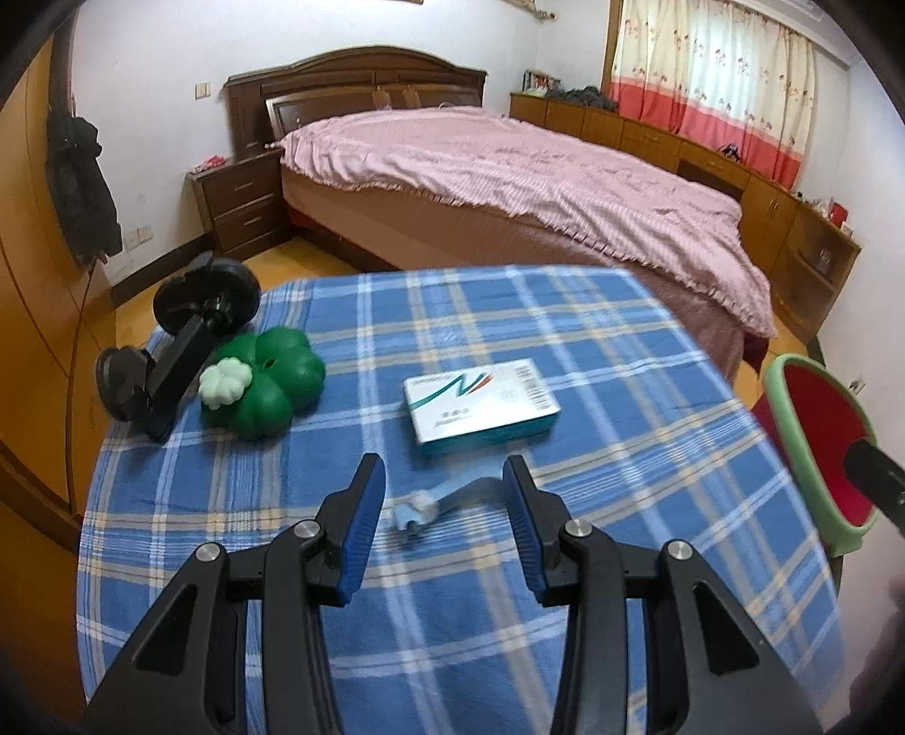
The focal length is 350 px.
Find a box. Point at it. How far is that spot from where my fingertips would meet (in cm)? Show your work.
Where the fingertips would meet: pixel (447, 465), depth ≈ 13.1 cm
Box: pixel (504, 401), depth ≈ 21.0 cm
Ahead = object depth − fingertip depth = 21.0 − 13.1 = 7.9 cm
Right of the fingertips ≈ 3.4 cm
Down from the fingertips ≈ -1.8 cm
Distance = √(ahead² + right² + down²) = √(7.9² + 3.4² + (-1.8)²) = 8.8 cm
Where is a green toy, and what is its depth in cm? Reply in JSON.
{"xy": [287, 374], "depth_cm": 21.0}
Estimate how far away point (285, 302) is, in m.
0.302
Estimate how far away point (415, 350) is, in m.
0.267
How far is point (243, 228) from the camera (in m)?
1.370
